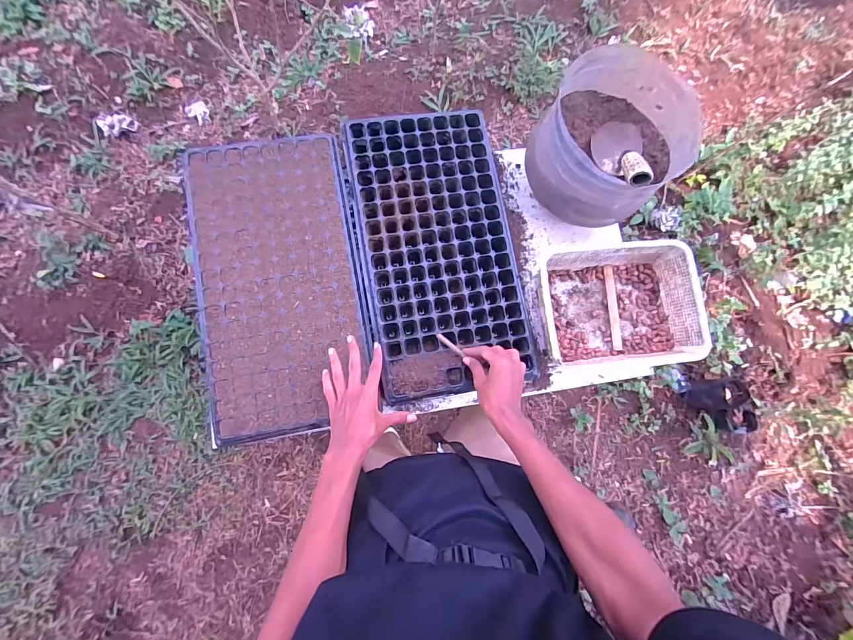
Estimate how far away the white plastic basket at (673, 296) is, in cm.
68.6
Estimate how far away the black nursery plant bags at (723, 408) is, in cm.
131.0
